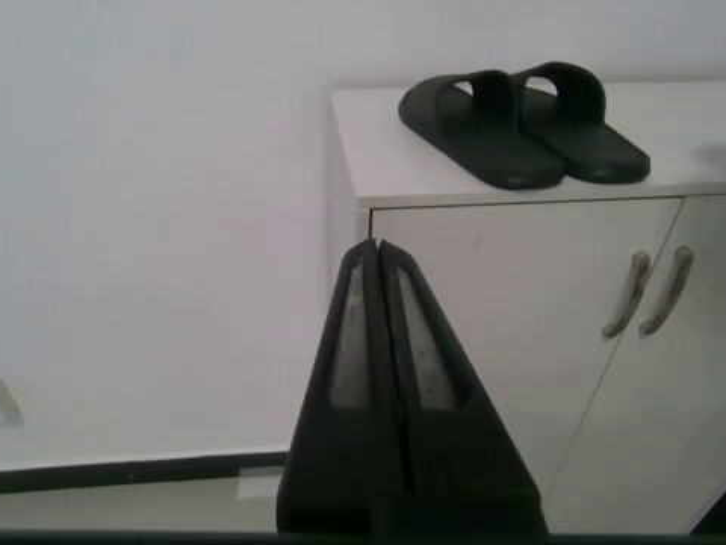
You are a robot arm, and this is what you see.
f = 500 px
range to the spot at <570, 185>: 14.5 in.
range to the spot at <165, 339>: 28.8 in.
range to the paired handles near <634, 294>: 16.7 in.
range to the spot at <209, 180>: 23.8 in.
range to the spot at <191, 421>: 33.0 in.
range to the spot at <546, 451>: 22.3 in.
